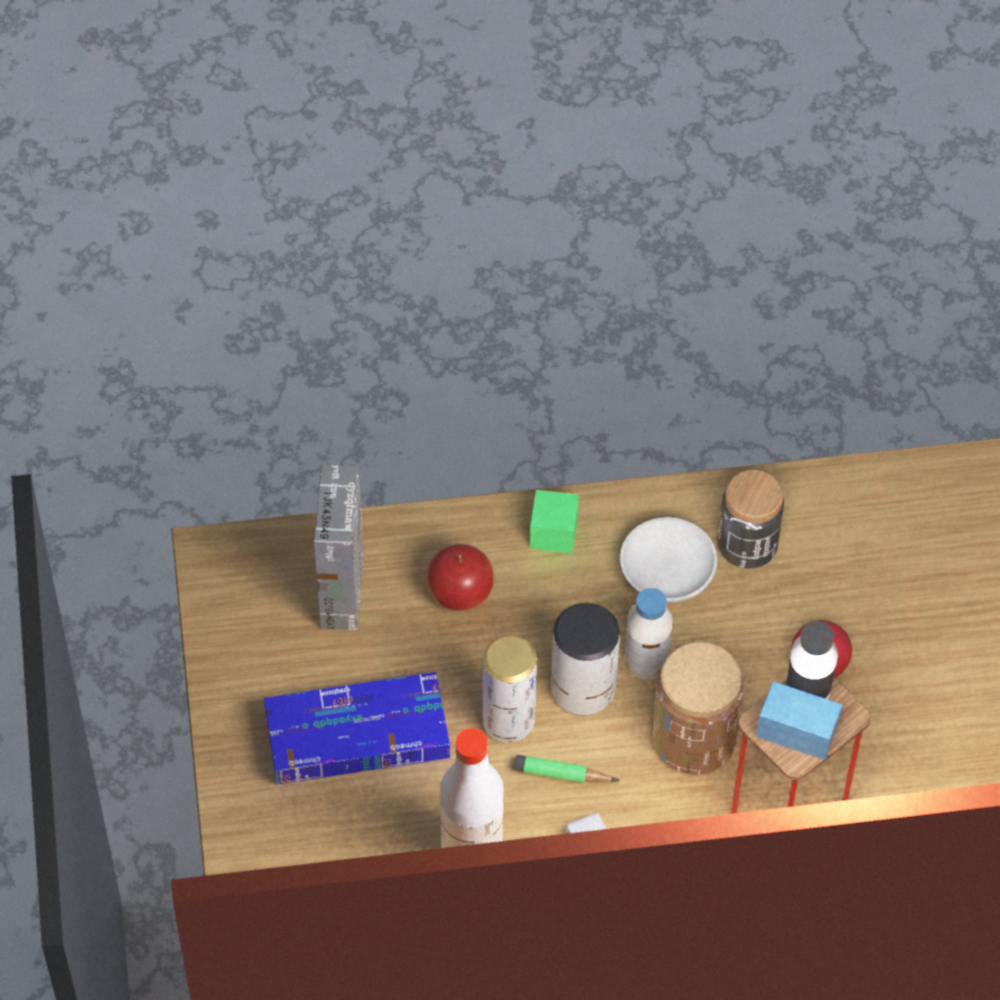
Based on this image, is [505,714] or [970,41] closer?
[505,714]

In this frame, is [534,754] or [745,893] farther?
[534,754]

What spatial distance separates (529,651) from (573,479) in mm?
1357

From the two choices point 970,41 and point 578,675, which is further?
point 970,41

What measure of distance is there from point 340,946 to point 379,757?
1.895 feet

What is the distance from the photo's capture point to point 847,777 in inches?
128.38

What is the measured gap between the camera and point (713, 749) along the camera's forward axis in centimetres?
330.2

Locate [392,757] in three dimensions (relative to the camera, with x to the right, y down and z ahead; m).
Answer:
(-0.107, 0.257, 3.332)

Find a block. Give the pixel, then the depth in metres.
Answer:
(799, 720), 3.107 metres

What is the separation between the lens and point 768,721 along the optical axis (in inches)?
122.57

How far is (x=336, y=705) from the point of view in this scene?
3350 millimetres

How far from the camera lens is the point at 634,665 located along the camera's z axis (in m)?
3.389

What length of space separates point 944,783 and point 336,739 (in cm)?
61.0

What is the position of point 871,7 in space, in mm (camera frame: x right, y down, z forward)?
(563, -746, 5060)

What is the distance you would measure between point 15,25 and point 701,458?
49.97 inches

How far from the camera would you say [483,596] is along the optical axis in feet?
11.199

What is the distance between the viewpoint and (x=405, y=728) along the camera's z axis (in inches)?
131.39

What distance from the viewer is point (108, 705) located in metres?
4.420
